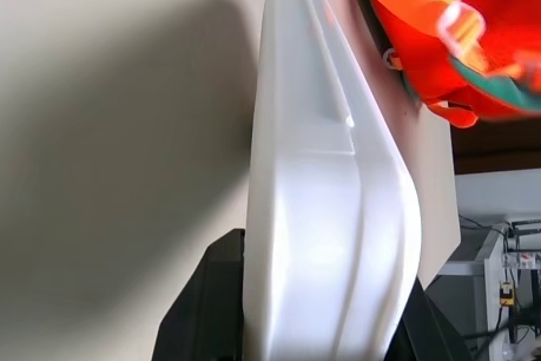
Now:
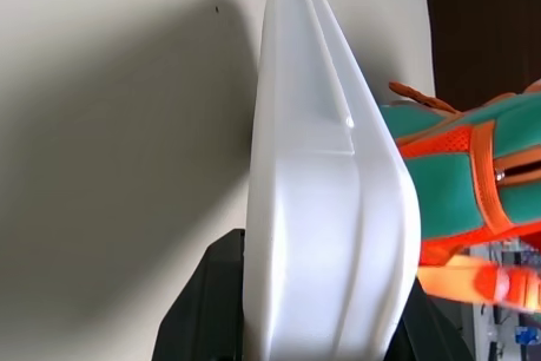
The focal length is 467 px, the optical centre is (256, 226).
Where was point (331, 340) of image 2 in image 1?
moved
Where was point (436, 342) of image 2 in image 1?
on the gripper
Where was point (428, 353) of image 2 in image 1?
on the gripper
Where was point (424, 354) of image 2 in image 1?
on the gripper
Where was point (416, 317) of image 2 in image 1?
on the gripper
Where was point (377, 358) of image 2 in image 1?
on the gripper
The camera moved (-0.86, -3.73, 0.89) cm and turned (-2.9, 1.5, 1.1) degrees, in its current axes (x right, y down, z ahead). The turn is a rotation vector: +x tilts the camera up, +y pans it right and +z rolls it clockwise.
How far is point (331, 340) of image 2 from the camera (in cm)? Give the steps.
Match in image 1: it moved, so can't triangulate
Depth by eye ≈ 8.4 cm
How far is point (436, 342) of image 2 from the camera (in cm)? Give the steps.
Match in image 1: it moves with the camera, so can't triangulate
Depth by eye ≈ 8.9 cm
